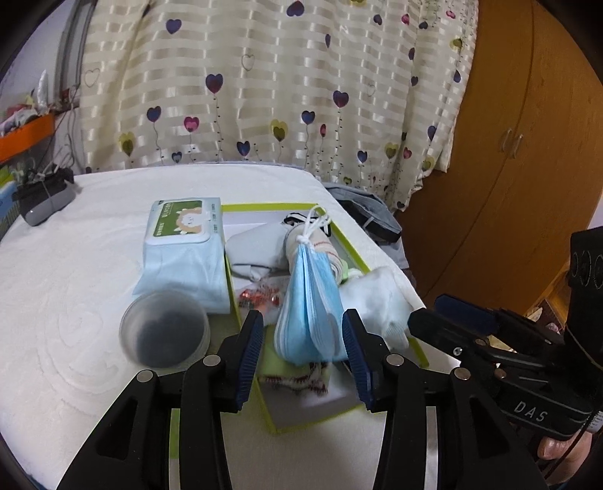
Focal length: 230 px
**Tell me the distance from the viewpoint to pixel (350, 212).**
about 27.9 inches

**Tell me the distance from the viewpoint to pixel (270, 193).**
about 17.0 inches

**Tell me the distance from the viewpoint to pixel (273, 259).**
about 9.3 inches

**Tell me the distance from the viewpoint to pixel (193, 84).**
about 18.8 inches

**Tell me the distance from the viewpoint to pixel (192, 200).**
about 9.9 inches

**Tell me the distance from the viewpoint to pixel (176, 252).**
about 7.1 inches

